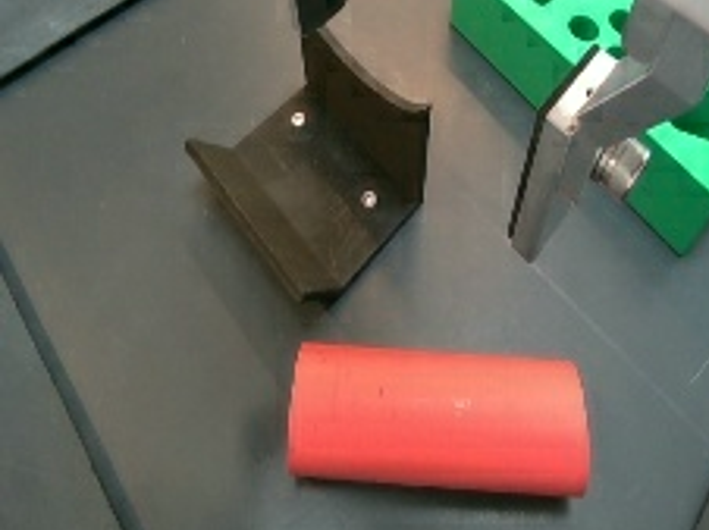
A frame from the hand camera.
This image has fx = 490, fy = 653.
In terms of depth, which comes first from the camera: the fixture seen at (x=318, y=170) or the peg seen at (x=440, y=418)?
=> The peg.
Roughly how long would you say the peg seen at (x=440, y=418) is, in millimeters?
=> 151 millimeters.
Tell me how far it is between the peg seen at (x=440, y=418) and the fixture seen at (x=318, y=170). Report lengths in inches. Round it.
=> 6 inches.
